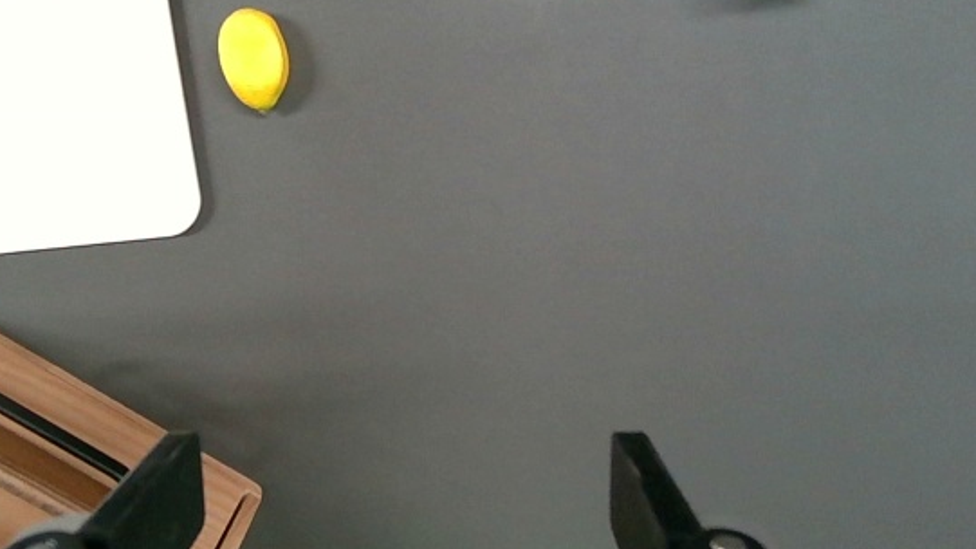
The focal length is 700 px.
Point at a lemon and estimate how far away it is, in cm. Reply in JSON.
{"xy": [251, 47], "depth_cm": 57.3}
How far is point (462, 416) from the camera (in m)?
0.677
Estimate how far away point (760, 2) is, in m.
0.610
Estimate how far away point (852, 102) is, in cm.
62.6
